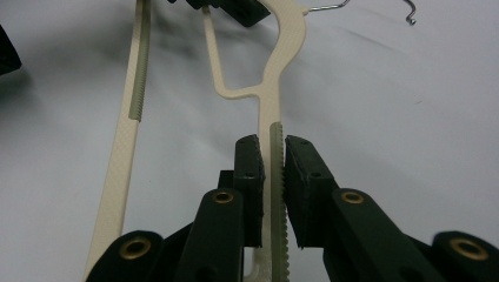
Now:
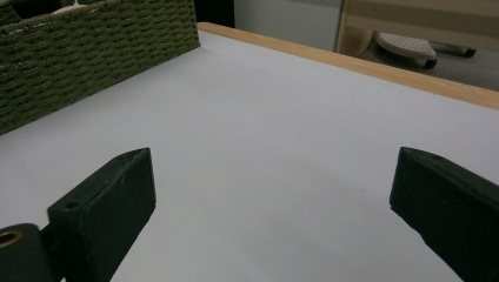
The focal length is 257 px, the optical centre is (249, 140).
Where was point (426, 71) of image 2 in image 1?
out of view
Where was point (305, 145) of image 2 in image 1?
[341, 42]
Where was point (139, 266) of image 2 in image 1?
[166, 216]
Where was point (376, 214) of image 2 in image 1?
[436, 128]
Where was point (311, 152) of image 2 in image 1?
[350, 51]
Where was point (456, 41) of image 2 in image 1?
out of view
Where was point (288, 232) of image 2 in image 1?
[337, 158]
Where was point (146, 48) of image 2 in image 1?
out of view
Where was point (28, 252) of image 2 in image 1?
on the gripper
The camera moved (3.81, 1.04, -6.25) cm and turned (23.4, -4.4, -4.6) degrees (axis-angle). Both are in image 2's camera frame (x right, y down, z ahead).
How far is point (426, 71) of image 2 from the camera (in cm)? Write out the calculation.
In image 1: out of view, so can't triangulate
Depth ≈ 158.6 cm
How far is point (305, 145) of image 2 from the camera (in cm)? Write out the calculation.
In image 1: (341, 42)
Lens distortion: small
Corrected for the turn = (341, 42) rotated by (-23.4, 4.4, 4.6) degrees = (361, 158)
Shift in x = 361 - 305 = 56 px
Pixels from centre = 361 - 249 = 112 px
Depth = (focal length * move right - pixels from centre * move ahead) / shift = (257 * 3.81 - 112 * (-6.25)) / 56 = (979.17 - (-700)) / 56 = 1679.17 / 56 = 30.0 cm
